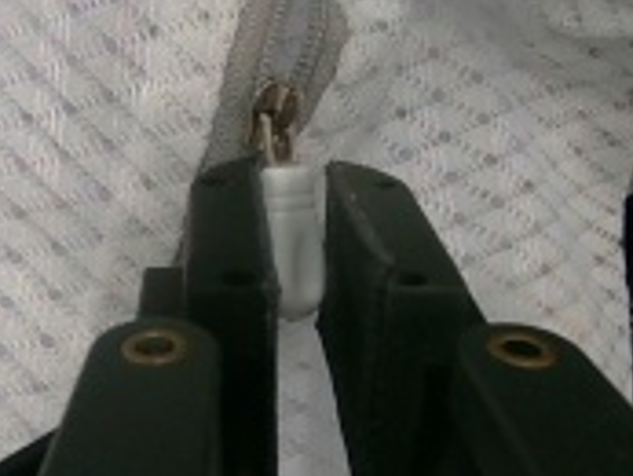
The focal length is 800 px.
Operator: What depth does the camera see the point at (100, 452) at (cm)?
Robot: The point at (100, 452) sits about 5.9 centimeters away.
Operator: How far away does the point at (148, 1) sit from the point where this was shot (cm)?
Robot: Estimated at 13.7 centimeters.
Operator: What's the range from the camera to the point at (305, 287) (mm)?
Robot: Roughly 109 millimeters.
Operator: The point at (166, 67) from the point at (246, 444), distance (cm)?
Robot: Estimated: 7.8 centimeters.
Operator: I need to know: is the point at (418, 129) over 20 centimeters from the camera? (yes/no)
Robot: no
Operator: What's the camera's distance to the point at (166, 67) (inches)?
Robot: 5.4 inches or so.
